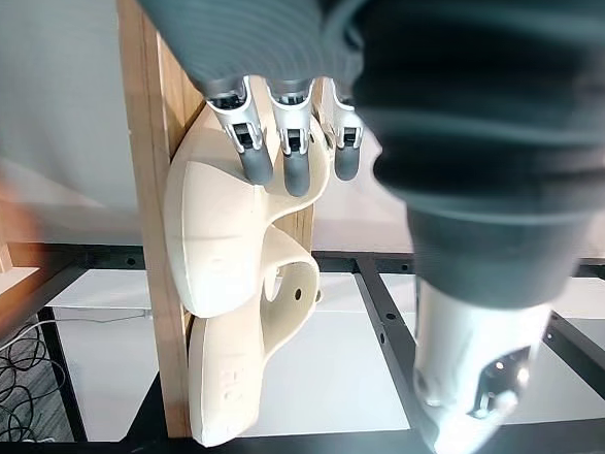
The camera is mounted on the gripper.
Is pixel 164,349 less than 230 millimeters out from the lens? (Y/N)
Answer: Y.
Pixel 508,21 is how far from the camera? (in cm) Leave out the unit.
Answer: 3.5
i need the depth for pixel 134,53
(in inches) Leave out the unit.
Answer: 3.7
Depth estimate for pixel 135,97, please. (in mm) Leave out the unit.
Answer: 99
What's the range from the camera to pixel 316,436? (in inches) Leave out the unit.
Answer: 6.6
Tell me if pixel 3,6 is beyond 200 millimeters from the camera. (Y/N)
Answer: Y.
